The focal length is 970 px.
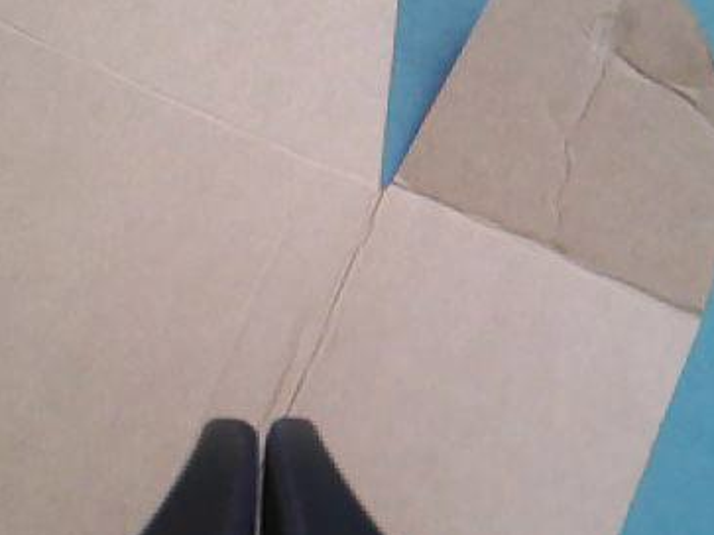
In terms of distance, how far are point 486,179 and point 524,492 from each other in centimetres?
9.3

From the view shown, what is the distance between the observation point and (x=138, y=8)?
0.982 feet

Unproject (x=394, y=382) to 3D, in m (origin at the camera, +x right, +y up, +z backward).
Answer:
(0.011, -0.034, -0.290)

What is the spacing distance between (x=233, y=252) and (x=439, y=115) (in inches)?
3.06

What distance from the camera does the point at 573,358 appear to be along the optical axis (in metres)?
0.30

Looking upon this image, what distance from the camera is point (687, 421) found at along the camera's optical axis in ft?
0.98

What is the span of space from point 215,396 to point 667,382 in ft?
0.43

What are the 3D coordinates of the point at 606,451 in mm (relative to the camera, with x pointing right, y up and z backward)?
(71, -53, -294)

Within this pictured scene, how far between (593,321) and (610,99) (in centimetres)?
7.0

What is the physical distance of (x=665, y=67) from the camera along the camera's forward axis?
31.6cm

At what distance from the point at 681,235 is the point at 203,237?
0.473ft

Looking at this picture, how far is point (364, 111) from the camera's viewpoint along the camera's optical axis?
303 mm

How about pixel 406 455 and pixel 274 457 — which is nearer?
pixel 274 457

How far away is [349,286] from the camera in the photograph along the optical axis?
0.961 ft

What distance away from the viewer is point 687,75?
0.32m

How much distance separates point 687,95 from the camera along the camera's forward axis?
31.5cm

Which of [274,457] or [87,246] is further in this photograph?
[87,246]

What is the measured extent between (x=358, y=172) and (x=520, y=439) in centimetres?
9.2

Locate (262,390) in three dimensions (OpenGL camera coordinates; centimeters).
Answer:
(-2.8, -3.6, -28.5)

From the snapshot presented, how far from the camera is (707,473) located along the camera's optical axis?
296 mm

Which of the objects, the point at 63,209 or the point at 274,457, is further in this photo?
the point at 63,209
